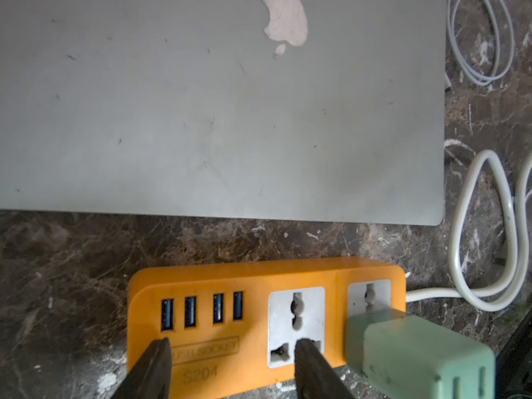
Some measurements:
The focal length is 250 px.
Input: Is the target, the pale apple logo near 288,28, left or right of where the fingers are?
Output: right
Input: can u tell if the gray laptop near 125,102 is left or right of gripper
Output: left
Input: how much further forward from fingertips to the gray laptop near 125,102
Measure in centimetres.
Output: 5.6
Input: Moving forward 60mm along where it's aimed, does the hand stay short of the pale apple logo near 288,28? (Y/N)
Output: Y
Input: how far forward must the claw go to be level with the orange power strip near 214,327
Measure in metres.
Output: 0.013
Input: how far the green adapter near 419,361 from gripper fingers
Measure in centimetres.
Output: 7.6
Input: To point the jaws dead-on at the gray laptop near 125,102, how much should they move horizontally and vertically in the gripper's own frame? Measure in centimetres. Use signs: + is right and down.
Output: [-4.6, -7.9]
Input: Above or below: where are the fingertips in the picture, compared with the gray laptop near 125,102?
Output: below
